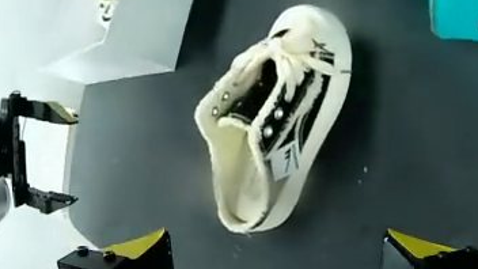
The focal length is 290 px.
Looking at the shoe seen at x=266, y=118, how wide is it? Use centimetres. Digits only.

12.3

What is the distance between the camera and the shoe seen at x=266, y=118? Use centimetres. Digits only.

23.6

